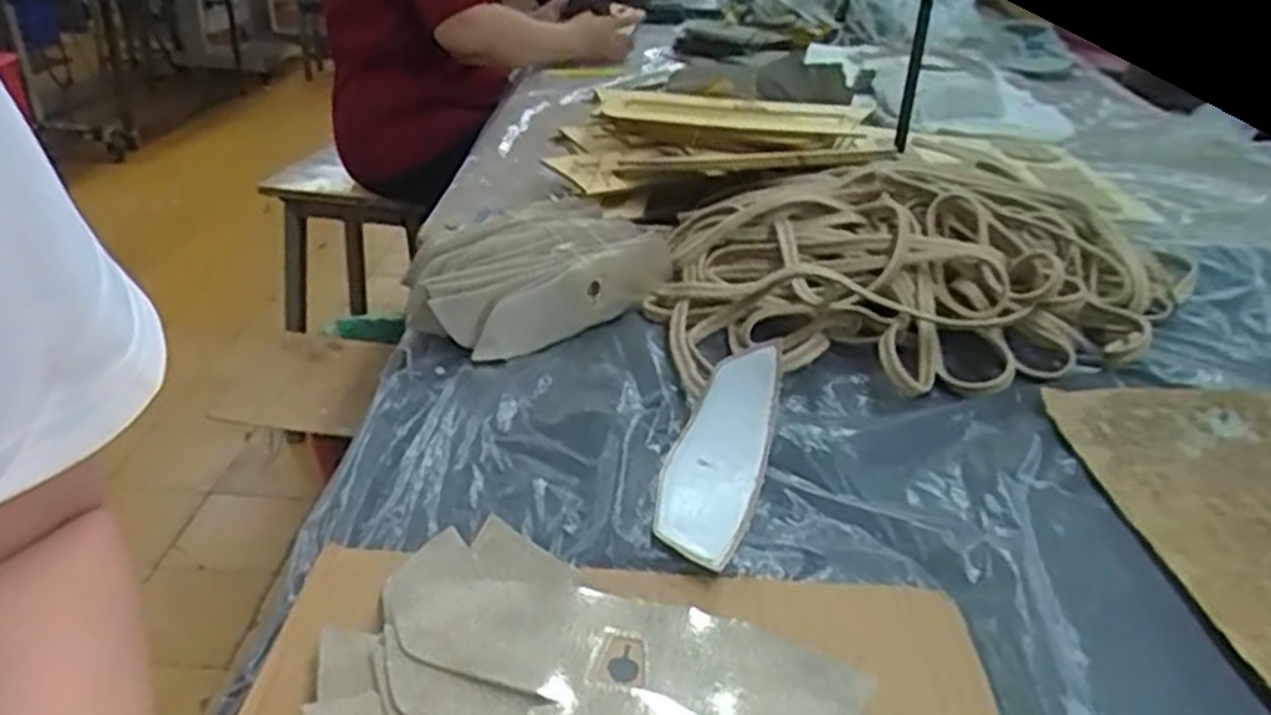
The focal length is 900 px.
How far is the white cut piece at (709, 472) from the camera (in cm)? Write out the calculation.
Endpoints: (769, 343), (700, 566)
True size ≈ 12.2 cm
Size in the image = sqrt((769 - 700)^2 + (566 - 343)^2) = 233 px
Depth = focal length * true size / size in the image = 900 * 12.2 / 233 = 47.1 cm
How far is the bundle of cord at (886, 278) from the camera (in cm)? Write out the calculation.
Endpoints: (659, 288), (1194, 281)
True size ≈ 37.5 cm
Size in the image = sqrt((1194 - 659)^2 + (288 - 281)^2) = 535 px
Depth = focal length * true size / size in the image = 900 * 37.5 / 535 = 63.1 cm
